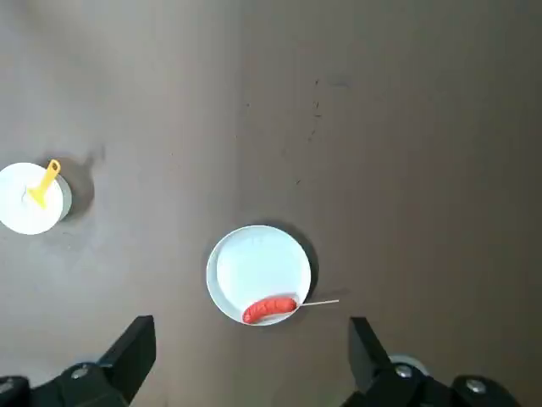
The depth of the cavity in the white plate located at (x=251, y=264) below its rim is 1.2 cm.
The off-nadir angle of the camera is 7 deg.
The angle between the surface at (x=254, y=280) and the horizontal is 0 deg.
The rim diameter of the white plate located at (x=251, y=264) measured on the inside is 17.1 cm.
